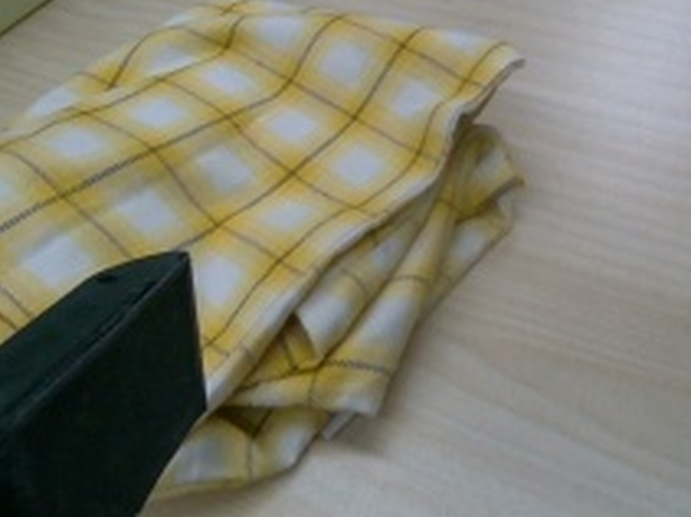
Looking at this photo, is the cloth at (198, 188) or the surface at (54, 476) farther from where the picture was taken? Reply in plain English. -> Checking the cloth at (198, 188) against the surface at (54, 476), the farther from the camera turns out to be the cloth at (198, 188).
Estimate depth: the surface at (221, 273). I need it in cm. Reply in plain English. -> The surface at (221, 273) sits 20.9 centimeters from the camera.
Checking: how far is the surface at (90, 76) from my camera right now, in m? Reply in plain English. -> Relative to the camera, the surface at (90, 76) sits at a depth of 0.271 meters.
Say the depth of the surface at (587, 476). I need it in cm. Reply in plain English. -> The surface at (587, 476) has a depth from the camera of 18.3 centimeters.
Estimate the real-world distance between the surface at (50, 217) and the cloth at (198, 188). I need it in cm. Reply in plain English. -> The Euclidean distance from the surface at (50, 217) to the cloth at (198, 188) measures 4.2 centimeters.
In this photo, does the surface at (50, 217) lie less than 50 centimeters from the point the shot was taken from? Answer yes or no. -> Yes.
